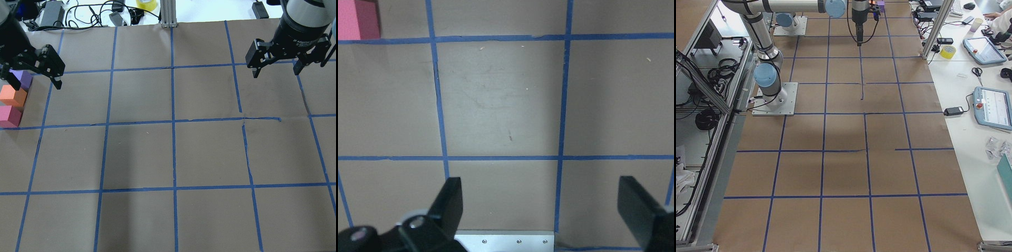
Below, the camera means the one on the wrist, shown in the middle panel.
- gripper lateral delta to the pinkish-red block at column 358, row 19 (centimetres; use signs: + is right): -27
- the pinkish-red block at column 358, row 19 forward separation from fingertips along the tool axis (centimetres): 27
